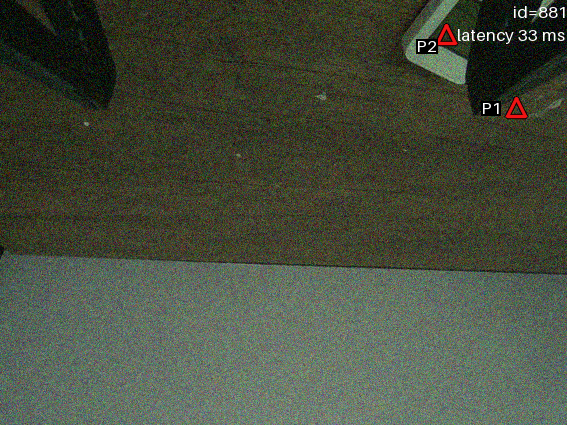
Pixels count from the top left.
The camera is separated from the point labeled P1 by 25.9 centimetres.
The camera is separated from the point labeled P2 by 19.3 centimetres.
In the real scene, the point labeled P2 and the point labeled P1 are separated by 10.9 centimetres, point to point.
